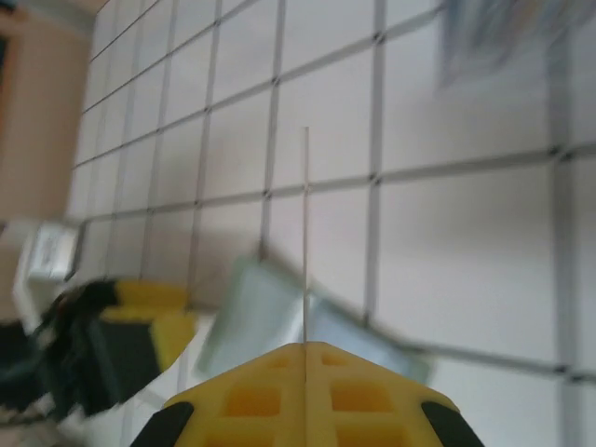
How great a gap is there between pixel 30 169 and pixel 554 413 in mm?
807

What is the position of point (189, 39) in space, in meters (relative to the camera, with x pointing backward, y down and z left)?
(-0.430, -0.221, 0.127)

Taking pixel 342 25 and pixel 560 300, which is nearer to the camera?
pixel 560 300

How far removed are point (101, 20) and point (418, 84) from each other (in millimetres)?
672

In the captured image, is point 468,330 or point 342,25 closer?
point 468,330

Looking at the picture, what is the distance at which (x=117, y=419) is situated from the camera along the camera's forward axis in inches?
16.53

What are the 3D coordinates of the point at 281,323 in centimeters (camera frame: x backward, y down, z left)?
(-26.6, 7.0, 1.2)

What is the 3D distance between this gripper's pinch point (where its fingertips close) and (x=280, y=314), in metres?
0.18

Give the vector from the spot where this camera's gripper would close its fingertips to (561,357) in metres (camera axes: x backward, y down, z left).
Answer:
(-0.069, 0.023, -0.115)

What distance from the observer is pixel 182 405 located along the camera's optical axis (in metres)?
0.06

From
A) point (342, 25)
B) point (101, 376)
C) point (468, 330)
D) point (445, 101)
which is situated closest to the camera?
point (468, 330)

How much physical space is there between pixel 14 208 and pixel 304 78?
2.044 feet

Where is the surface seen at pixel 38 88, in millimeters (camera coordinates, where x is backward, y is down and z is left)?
(-682, -260, 485)

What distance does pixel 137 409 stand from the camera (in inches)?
15.49

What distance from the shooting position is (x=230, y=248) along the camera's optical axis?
12.84 inches

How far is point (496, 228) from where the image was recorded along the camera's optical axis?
0.19 meters

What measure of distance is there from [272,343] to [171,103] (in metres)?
0.31

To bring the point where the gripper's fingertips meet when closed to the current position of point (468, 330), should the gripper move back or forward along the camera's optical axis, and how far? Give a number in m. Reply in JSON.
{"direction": "forward", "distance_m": 0.095}

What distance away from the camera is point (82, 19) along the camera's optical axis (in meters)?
0.72

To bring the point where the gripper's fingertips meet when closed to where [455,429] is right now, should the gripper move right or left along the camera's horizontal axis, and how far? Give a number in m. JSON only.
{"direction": "right", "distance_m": 0.022}

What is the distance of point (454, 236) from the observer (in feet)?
0.66

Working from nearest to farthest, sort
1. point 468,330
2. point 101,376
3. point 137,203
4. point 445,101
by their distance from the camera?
point 468,330
point 445,101
point 101,376
point 137,203

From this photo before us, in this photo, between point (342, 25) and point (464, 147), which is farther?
point (342, 25)

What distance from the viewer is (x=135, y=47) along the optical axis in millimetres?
536

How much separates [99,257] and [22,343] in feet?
0.95

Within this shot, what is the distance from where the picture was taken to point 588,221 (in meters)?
0.16

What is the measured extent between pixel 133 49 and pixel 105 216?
249 millimetres
